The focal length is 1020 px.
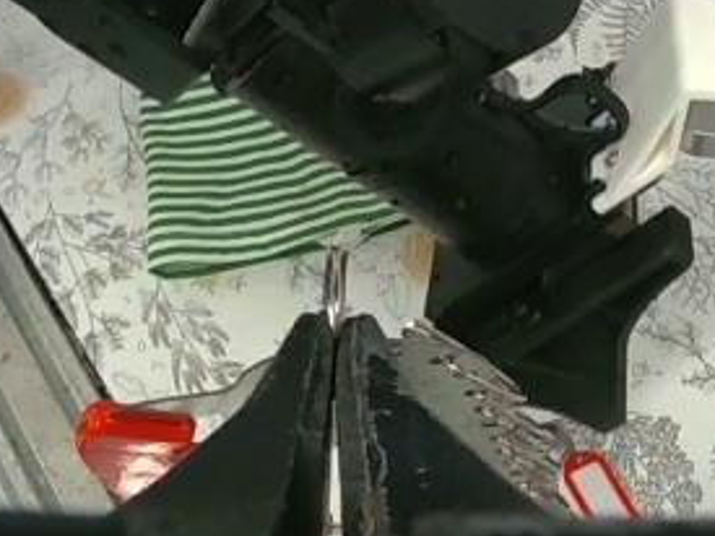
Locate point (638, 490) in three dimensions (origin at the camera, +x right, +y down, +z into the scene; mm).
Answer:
(128, 101, 474)

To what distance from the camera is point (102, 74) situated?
2.023 ft

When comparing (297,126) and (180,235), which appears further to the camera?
(180,235)

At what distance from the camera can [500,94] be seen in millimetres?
324

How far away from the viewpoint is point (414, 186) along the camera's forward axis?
326 mm

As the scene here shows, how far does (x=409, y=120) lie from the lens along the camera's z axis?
30.3 cm

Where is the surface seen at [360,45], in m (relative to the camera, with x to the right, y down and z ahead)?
(0.001, -0.058, 0.264)

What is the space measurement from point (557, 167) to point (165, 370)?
0.266 metres

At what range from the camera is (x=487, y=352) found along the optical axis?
1.166ft

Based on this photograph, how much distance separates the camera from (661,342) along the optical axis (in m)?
0.504

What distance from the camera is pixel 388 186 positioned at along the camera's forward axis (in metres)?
0.329

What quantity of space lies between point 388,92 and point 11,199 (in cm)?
36.9

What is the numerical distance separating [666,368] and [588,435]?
52 millimetres

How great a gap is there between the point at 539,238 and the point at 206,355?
24.0cm

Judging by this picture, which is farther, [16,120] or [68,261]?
[16,120]

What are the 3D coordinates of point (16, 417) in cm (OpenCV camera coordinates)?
(-17.4, 7.6, 52.1)

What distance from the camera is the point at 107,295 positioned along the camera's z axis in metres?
0.548

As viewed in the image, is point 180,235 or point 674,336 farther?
point 180,235

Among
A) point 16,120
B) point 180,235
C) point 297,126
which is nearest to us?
point 297,126

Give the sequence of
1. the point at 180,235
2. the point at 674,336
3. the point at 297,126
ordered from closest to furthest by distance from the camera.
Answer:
the point at 297,126, the point at 674,336, the point at 180,235

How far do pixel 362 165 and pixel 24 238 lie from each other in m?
0.313

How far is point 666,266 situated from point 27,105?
430 mm

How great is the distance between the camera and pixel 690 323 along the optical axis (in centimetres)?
50.7
